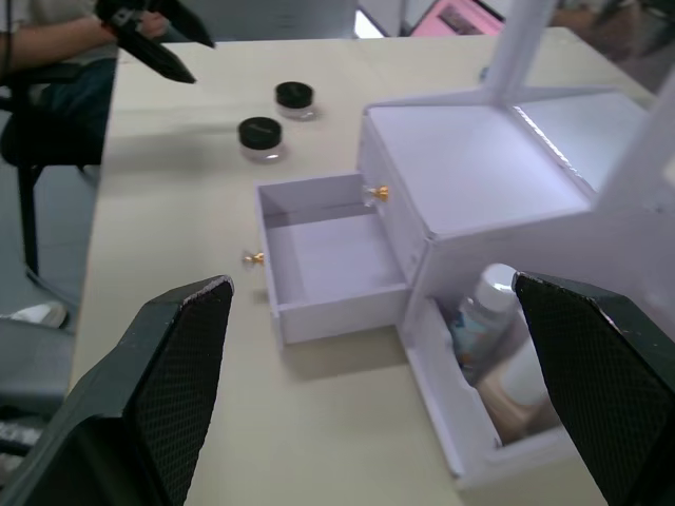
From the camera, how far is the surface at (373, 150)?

33.7 cm.

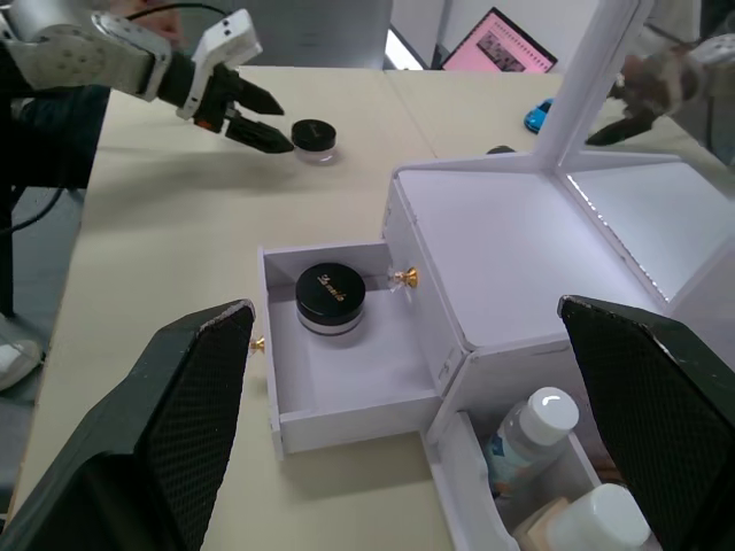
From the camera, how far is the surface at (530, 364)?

23.8 cm.

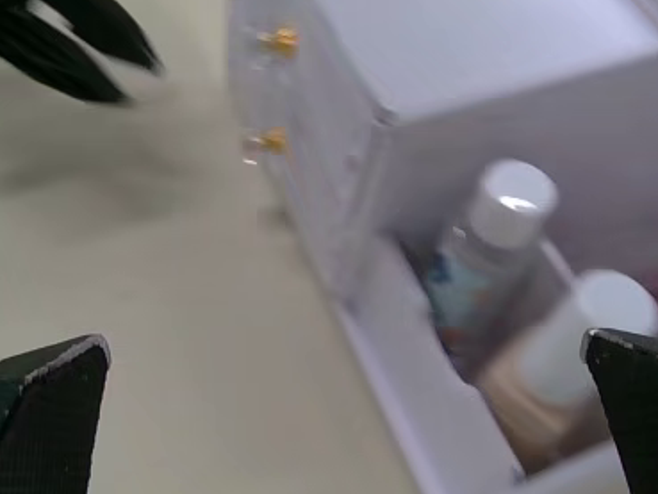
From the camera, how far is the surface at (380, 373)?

29.2 cm.

